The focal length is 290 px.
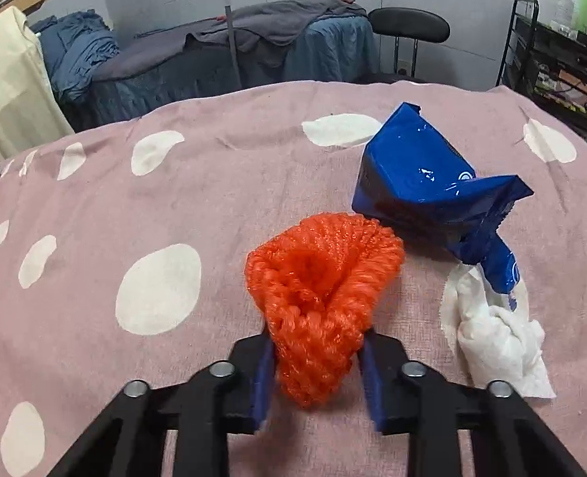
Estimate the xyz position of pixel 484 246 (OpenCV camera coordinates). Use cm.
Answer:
(9.5, 0.4, 12.5)

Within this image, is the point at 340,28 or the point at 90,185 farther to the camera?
the point at 340,28

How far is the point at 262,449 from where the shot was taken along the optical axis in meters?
0.102

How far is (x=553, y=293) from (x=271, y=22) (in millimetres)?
805

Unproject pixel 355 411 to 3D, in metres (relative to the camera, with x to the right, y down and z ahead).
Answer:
(0.026, 0.076, 0.110)

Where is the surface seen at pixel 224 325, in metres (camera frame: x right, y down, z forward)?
(-0.037, 0.045, 0.147)

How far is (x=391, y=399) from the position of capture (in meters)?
0.068

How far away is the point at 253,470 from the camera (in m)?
0.095

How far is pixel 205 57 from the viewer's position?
69.5 centimetres

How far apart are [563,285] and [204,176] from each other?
11.02 inches

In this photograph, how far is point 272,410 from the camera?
11.4 centimetres

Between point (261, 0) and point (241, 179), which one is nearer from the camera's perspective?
point (241, 179)

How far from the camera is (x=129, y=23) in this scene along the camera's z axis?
158.7 cm

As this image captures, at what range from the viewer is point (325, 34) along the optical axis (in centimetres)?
66.0

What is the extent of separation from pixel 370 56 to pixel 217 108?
0.904 m

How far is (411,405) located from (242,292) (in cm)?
11.1

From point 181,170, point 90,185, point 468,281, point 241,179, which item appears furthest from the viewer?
point 90,185

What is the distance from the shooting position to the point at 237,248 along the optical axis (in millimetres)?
177

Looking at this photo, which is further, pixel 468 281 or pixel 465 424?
pixel 468 281

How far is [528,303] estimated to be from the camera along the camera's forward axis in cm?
13.1

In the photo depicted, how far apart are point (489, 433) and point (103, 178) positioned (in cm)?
37.7

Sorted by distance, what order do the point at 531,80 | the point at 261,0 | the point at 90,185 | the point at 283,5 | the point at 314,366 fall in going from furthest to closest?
the point at 261,0 → the point at 283,5 → the point at 531,80 → the point at 90,185 → the point at 314,366

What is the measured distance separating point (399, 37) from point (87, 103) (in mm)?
1546
